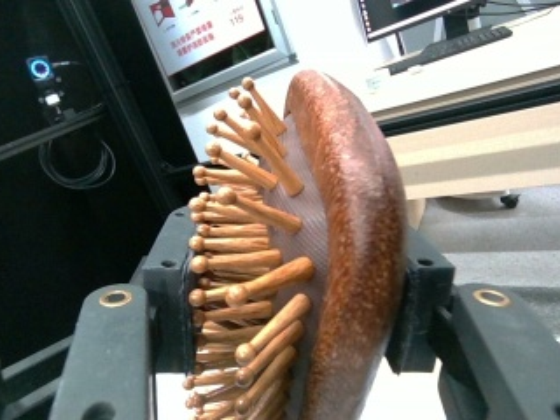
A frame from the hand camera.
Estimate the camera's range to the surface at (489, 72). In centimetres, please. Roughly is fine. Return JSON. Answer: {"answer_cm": 108}
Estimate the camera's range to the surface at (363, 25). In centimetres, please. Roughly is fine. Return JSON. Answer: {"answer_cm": 154}
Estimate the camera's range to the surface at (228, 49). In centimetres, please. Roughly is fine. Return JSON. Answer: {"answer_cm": 137}
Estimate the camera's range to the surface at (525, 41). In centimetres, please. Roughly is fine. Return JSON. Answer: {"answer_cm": 116}
